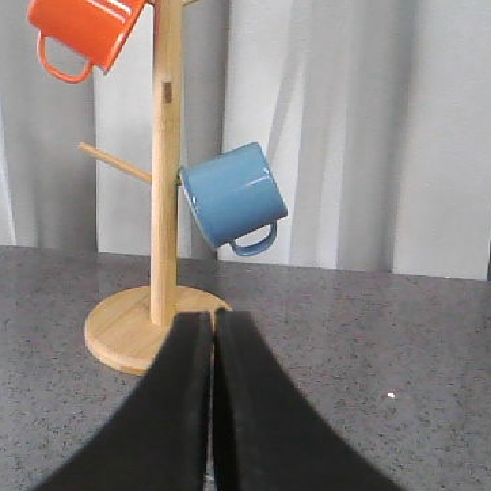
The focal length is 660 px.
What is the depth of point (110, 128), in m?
0.696
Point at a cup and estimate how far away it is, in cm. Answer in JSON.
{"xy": [231, 190], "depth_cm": 49.8}
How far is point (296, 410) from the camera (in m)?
0.082
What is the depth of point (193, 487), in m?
0.065
